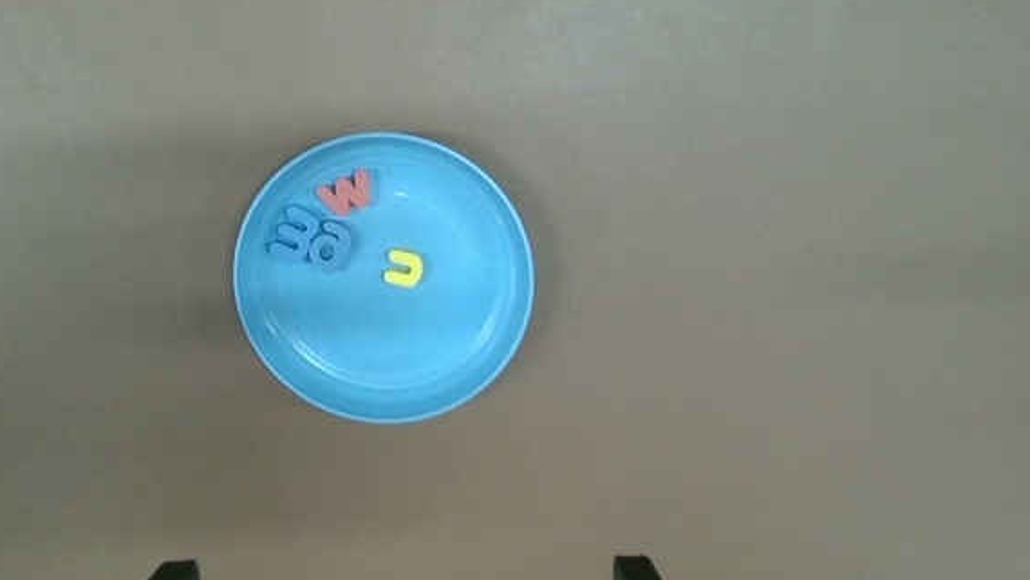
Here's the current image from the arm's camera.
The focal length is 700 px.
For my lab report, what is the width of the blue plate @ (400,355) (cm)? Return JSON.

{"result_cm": 19.7}

